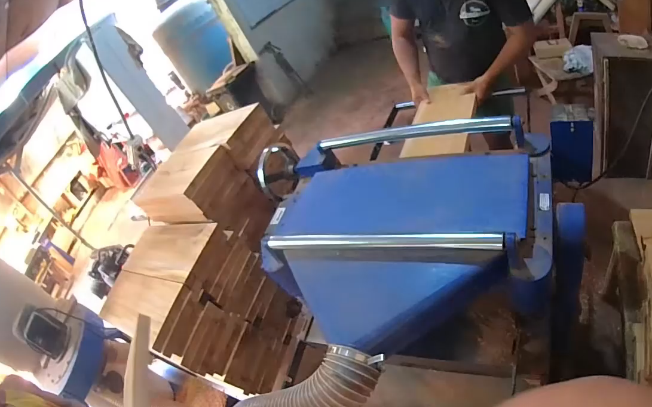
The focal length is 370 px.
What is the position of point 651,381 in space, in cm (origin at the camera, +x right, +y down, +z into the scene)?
(74.8, 39.4, 52.4)

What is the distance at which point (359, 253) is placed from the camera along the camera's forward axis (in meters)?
0.734

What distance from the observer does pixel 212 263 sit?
1.068 m

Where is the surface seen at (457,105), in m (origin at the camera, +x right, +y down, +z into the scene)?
(0.458, -0.369, 1.243)

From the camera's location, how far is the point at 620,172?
1.404m

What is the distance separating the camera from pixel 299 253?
0.849 meters

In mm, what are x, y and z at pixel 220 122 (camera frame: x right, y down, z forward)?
(-385, -298, 1277)

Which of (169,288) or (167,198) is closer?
(169,288)

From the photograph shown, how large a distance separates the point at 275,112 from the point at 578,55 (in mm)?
2518

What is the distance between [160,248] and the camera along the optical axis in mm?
1207

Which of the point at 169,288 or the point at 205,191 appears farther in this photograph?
the point at 205,191

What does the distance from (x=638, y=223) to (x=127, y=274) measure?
69.11 inches

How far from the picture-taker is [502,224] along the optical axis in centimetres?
62.1

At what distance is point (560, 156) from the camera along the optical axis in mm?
743

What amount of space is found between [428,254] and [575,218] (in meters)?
0.335

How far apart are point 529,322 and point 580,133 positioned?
467 millimetres

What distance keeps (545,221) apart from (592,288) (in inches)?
37.24

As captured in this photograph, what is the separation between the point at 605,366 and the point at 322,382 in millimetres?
1282

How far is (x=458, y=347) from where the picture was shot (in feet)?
2.340

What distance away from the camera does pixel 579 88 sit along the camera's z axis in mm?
2068
